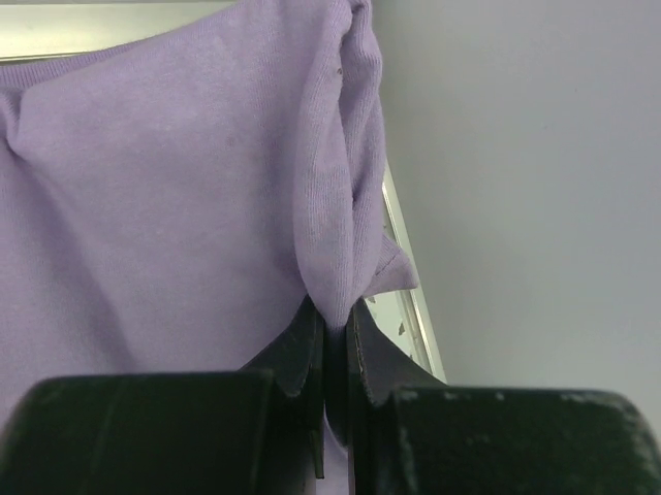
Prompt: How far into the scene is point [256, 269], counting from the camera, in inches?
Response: approx. 6.0 in

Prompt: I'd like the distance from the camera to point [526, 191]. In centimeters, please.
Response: approx. 19.9 cm

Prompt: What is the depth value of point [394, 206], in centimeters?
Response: approx. 24.9 cm

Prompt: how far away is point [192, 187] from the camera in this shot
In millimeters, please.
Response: approx. 144 mm

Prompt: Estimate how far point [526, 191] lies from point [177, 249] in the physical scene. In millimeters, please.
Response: approx. 163 mm

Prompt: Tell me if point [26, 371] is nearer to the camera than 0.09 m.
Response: no

